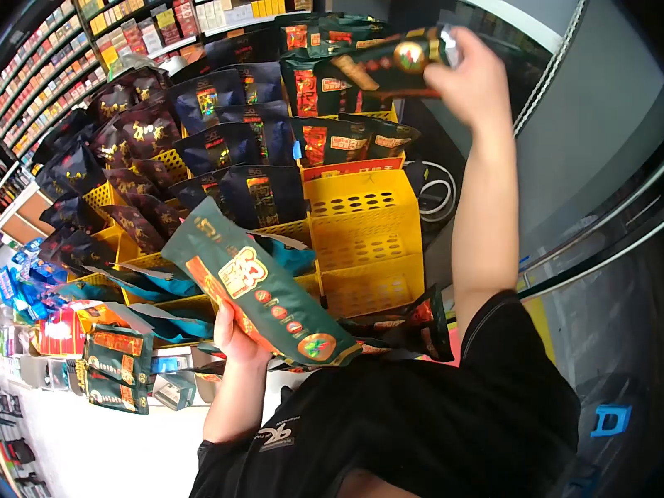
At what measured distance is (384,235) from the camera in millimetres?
678

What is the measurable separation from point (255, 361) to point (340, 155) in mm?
424

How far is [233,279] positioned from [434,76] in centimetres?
28.0

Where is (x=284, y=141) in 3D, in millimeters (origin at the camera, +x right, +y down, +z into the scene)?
(-99, -231, 503)

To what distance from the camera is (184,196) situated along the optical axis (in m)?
0.422

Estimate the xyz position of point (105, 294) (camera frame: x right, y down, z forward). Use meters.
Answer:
(-0.595, 0.111, 0.460)

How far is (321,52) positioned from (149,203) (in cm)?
48.2

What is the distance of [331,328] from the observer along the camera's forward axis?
250mm

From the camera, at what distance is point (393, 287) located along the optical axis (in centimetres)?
69.3

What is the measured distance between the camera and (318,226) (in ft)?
1.892

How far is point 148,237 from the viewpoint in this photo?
454mm

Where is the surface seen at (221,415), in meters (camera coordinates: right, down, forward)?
(-0.167, 0.252, 0.299)

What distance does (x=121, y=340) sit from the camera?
45.4cm

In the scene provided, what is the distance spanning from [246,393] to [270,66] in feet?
1.873

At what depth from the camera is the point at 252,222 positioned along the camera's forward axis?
1.706 ft

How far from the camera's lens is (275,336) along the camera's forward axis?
0.845ft

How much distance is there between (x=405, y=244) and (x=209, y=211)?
576mm
